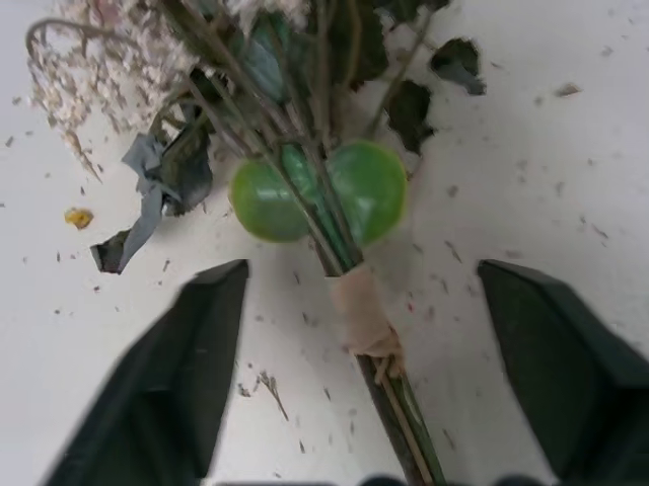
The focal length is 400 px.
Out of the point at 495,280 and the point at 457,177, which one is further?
the point at 457,177

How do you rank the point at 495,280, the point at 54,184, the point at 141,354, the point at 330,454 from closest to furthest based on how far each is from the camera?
1. the point at 141,354
2. the point at 495,280
3. the point at 330,454
4. the point at 54,184

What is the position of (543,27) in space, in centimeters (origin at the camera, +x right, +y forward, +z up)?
(7.7, 13.9, 7.8)

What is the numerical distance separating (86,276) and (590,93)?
18.6cm

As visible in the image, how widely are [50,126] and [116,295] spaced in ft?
0.24

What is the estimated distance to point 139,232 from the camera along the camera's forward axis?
126mm

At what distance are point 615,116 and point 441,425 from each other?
116mm

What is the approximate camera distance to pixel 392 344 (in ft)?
0.34

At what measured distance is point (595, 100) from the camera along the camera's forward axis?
13.3 cm

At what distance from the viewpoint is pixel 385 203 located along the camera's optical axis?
0.10 metres

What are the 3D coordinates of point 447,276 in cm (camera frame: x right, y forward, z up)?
(4.0, 12.9, -1.0)

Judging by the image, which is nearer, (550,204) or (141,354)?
(141,354)

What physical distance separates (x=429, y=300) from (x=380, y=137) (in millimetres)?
58

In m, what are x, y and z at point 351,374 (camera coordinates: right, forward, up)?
(0.008, 0.125, -0.040)

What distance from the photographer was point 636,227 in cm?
12.5

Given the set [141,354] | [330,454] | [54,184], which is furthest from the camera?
[54,184]

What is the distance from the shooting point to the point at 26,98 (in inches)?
6.03

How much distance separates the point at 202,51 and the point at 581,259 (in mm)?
130

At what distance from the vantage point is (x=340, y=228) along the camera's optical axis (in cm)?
10.4

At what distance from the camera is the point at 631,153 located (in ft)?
0.42

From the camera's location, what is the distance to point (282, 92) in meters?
0.11

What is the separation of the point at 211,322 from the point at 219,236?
0.06 metres

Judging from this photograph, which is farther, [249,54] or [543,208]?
[543,208]
